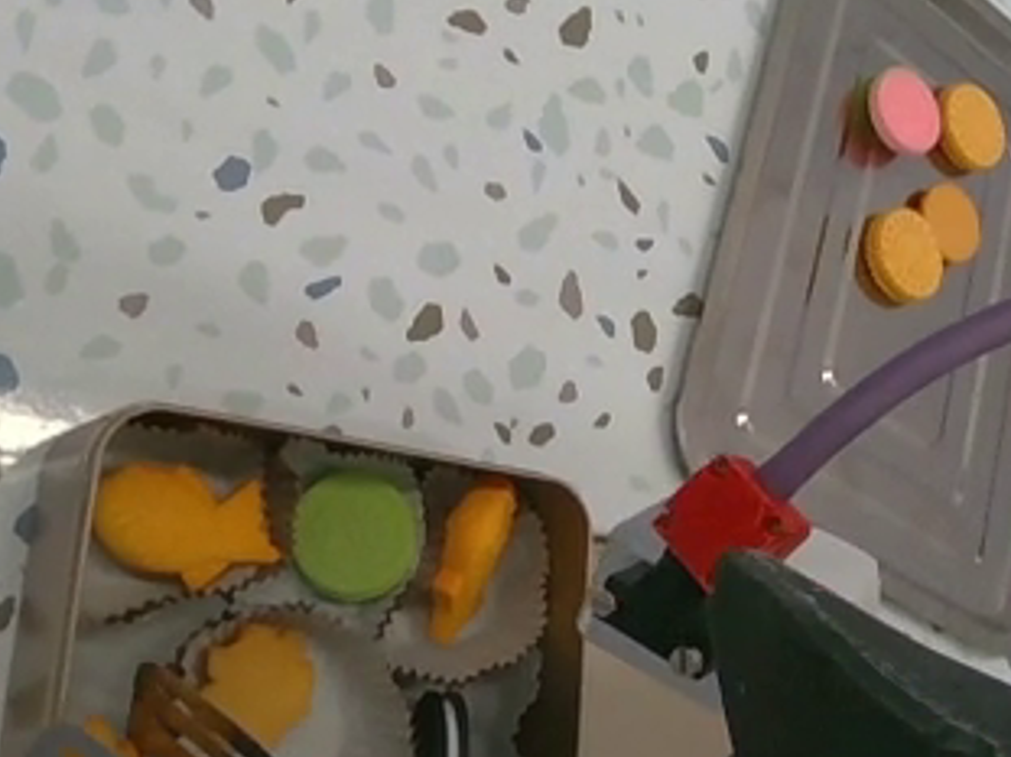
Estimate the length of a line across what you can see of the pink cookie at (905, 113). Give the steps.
Physical size: about 4.5 cm
Edges: (885, 73), (924, 152)
Apparent size = sqrt((924 - 885)^2 + (152 - 73)^2) = 88 px
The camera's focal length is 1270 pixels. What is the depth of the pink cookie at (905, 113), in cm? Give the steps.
Depth = focal length * physical size / apparent size = 1270 * 4.5 / 88 = 64.9 cm
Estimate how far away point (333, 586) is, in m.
0.439
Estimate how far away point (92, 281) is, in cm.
43.4
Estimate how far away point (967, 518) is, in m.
0.643
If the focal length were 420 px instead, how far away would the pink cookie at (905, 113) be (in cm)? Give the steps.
Depth = focal length * physical size / apparent size = 420 * 4.5 / 88 = 21.5 cm
